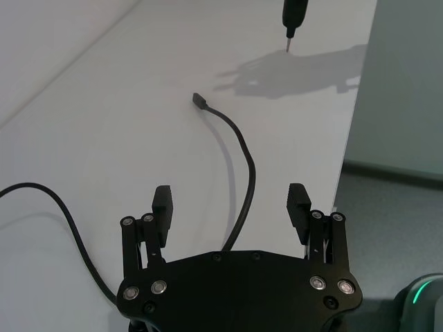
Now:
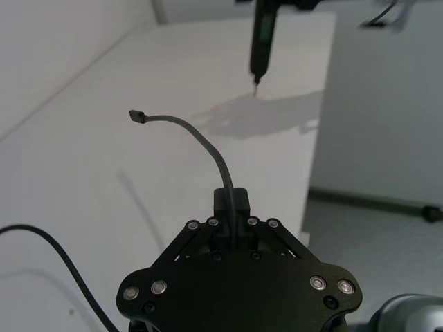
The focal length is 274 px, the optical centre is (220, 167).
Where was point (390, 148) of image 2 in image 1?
[435, 118]
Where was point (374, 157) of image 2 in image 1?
[415, 128]
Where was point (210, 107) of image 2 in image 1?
[237, 65]
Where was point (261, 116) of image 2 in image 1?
[295, 74]
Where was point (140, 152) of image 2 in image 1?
[163, 113]
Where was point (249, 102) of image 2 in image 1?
[281, 59]
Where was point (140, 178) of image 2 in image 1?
[162, 139]
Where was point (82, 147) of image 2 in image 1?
[104, 108]
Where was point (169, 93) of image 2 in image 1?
[193, 51]
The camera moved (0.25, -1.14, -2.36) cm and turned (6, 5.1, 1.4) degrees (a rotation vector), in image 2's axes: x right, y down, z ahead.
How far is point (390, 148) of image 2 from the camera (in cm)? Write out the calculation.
Match in image 1: (435, 118)
Lens distortion: small
Without the rotation = (435, 118) rotated by (-6, -5.1, -1.4) degrees = (395, 145)
Parallax in x = 395 - 390 = 5 px, too small to triangulate
Estimated depth ≈ 85.0 cm
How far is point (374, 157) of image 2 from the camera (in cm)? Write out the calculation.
Match in image 1: (415, 128)
Lens distortion: small
Without the rotation = (415, 128) rotated by (-6, -5.1, -1.4) degrees = (378, 154)
Parallax in x = 378 - 374 = 4 px, too small to triangulate
Estimated depth ≈ 89.3 cm
